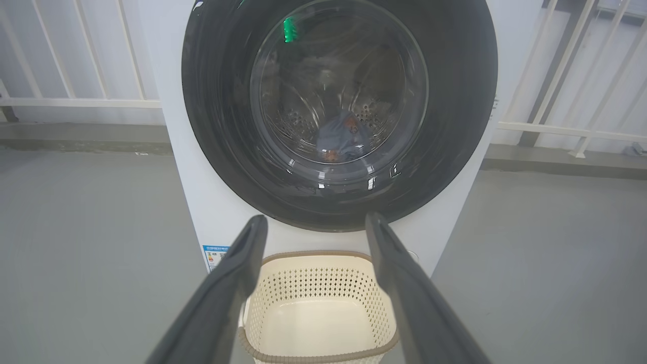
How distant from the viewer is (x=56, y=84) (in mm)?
962

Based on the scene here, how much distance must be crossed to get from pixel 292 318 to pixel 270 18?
0.576 meters

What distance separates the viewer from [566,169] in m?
1.306

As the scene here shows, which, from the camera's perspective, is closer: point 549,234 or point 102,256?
point 102,256

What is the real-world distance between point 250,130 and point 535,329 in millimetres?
741

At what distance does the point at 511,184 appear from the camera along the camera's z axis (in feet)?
3.834

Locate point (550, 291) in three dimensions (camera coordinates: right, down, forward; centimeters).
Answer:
(59.3, 30.1, 62.9)

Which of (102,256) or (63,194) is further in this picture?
(63,194)

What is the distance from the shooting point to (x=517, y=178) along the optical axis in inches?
48.53

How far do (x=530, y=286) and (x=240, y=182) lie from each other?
77.8cm

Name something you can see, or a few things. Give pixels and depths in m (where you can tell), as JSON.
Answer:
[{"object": "basket", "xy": [318, 257], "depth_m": 0.551}, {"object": "washer", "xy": [212, 195], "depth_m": 0.488}, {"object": "drum", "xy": [298, 116]}]

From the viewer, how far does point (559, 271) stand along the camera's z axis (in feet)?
2.274

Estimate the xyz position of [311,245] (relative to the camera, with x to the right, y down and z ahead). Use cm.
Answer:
(-2.9, 15.5, 55.7)

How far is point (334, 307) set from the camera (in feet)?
1.894

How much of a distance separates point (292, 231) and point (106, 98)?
3.504 feet

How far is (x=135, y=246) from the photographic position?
0.678m

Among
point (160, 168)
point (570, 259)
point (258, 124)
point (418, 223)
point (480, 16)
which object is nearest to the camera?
point (480, 16)

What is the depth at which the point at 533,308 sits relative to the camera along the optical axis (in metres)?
0.584
